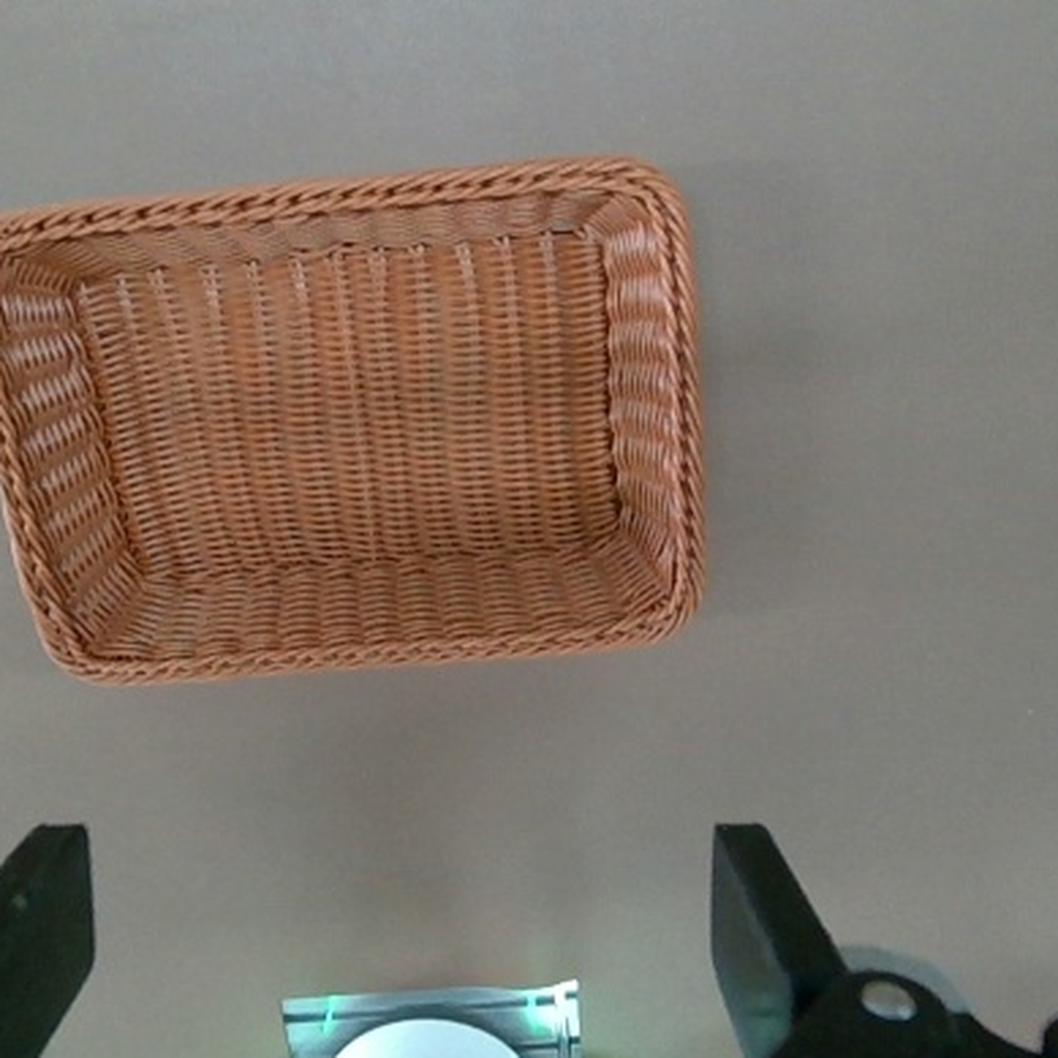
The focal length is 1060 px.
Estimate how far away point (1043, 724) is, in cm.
61.5
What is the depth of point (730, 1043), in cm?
68.0
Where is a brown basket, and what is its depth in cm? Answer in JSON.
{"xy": [338, 422], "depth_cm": 56.5}
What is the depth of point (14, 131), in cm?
52.6
